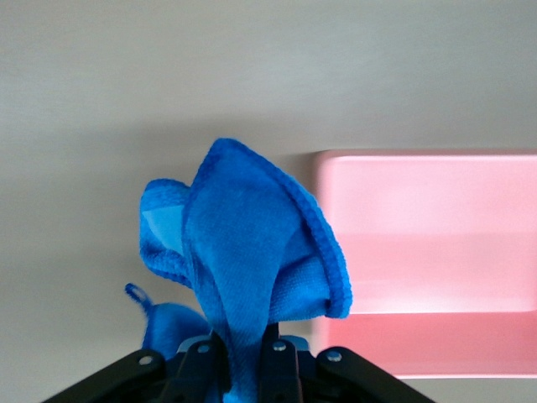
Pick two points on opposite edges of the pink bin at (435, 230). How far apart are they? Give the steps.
Actual size ≈ 24.1 cm
Edge pixels: (424, 377), (427, 155)
Apparent size = √((427 - 424)² + (377 - 155)²) = 222 px
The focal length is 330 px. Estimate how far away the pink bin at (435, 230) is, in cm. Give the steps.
Distance = focal length × actual size / apparent size = 330 × 24.1 / 222 = 35.8 cm
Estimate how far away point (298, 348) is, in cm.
13.3
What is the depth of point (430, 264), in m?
0.401
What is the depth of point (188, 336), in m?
0.182
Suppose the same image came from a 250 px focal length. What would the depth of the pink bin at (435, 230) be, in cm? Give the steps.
Distance = focal length × actual size / apparent size = 250 × 24.1 / 222 = 27.1 cm
